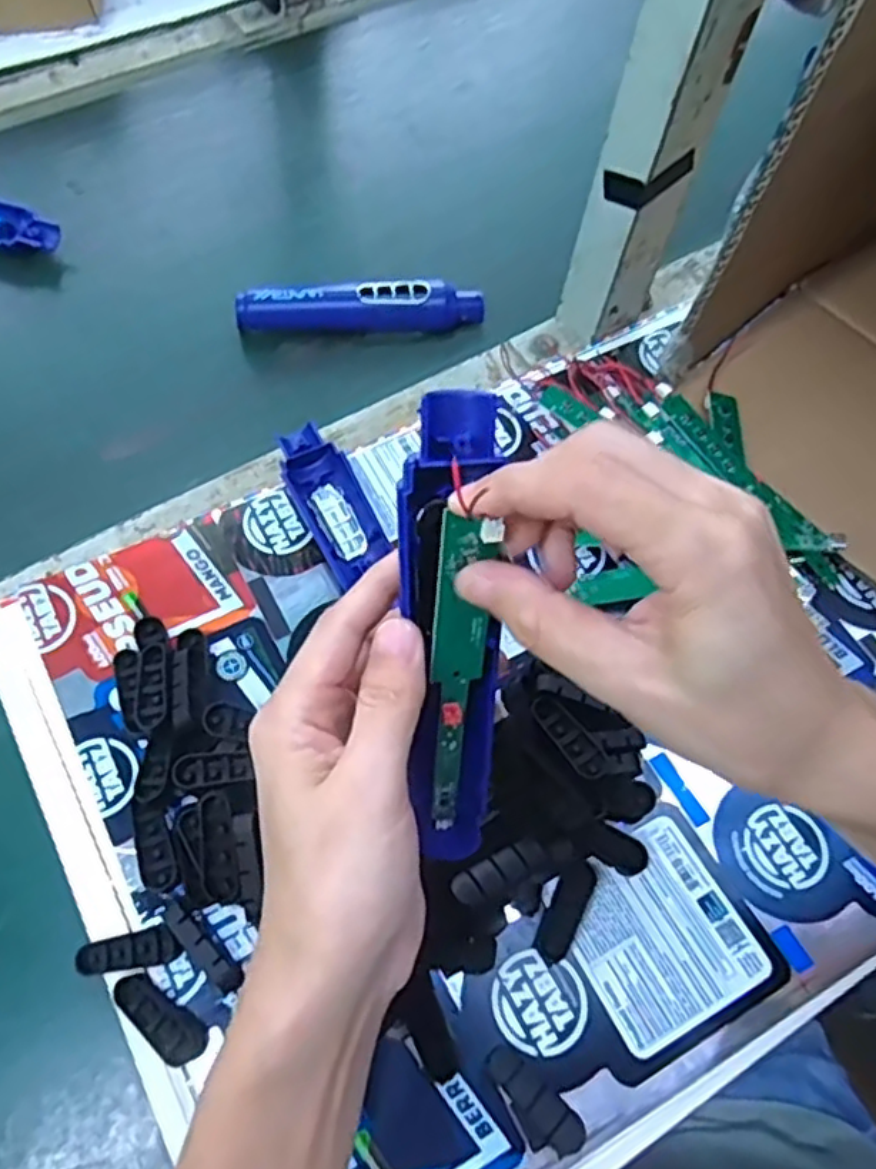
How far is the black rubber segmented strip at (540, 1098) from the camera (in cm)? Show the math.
Opposite edges: (506, 1046), (569, 1156)
Physical size ~ 5.5 cm
Size in the image = sqrt((569 - 506)**2 + (1156 - 1046)**2) = 127 px
Focal length ~ 810 px
Depth = focal length * physical size / size in the image = 810 * 5.5 / 127 = 35.1 cm
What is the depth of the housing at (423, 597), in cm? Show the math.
Opposite edges: (453, 389), (441, 858)
Physical size ~ 16.8 cm
Size in the image = sqrt((453 - 441)**2 + (858 - 389)**2) = 469 px
Depth = focal length * physical size / size in the image = 810 * 16.8 / 469 = 29.0 cm
